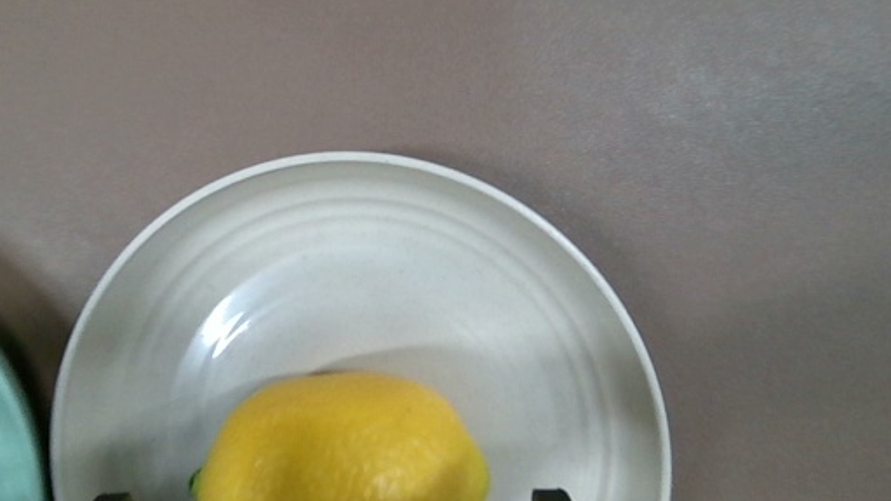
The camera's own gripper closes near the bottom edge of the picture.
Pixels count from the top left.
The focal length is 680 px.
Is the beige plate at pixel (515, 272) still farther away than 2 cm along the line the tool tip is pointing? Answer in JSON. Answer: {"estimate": true}
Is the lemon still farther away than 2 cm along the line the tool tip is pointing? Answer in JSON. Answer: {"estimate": false}
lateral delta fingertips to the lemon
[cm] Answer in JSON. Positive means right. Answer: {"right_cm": 0.1}
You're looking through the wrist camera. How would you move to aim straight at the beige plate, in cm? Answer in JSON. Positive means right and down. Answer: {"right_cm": 5.4, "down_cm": -4.9}
